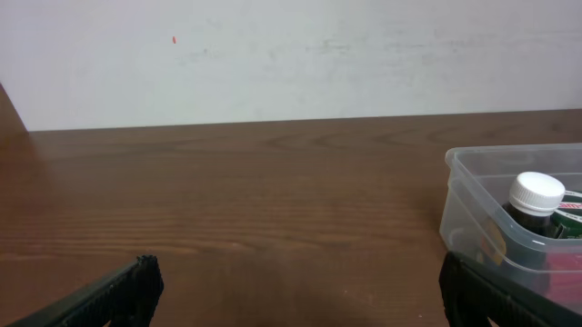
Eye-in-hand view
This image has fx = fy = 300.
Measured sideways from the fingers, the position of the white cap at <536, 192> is 17.4cm to the right.
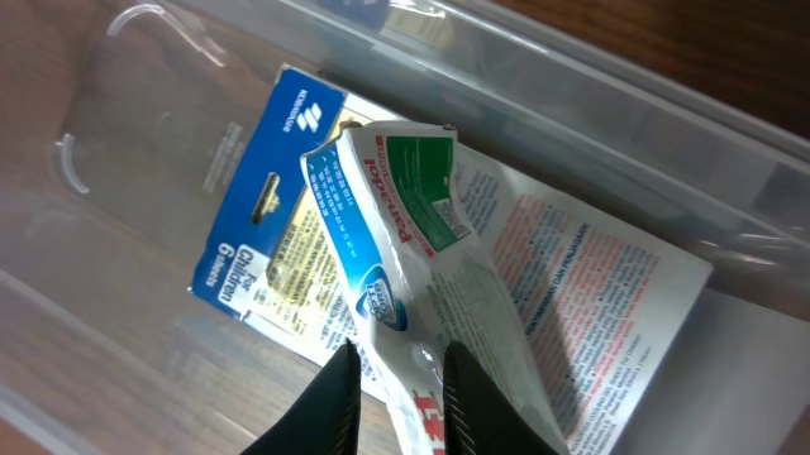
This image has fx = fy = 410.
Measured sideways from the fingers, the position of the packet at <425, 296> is 0.6cm to the right.
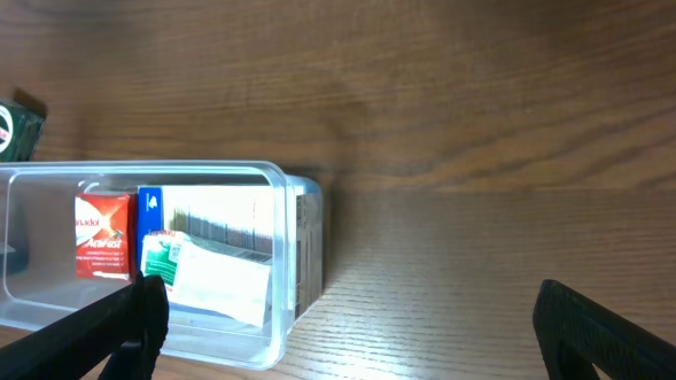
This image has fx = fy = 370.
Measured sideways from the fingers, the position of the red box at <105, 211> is 21.9cm to the left.
